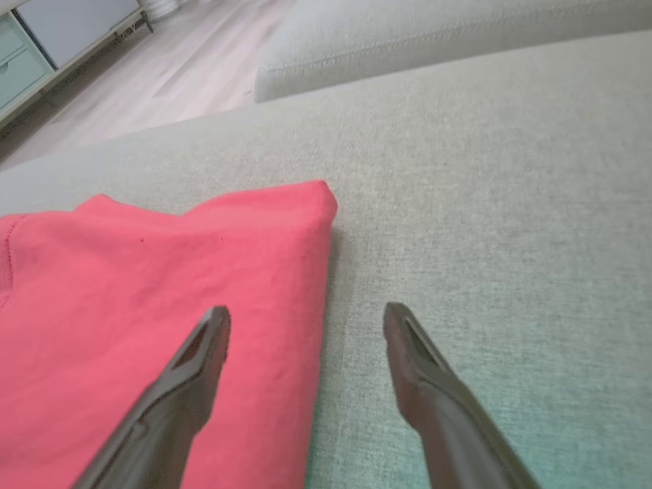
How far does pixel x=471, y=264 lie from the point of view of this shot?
About 16.2 cm.
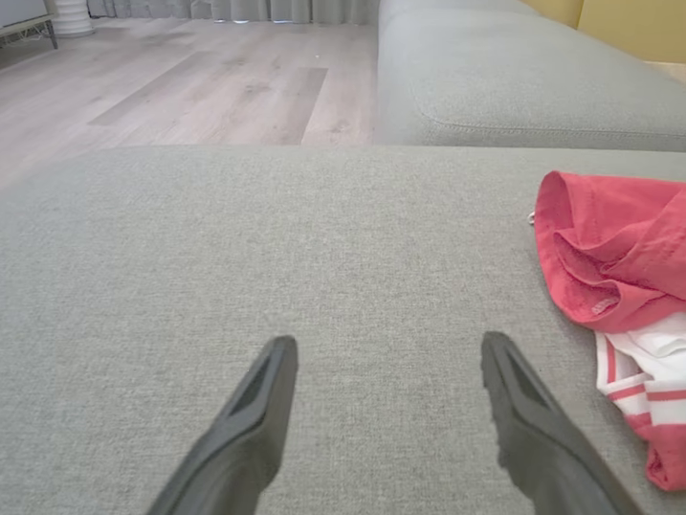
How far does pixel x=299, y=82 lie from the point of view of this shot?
About 215.6 cm.
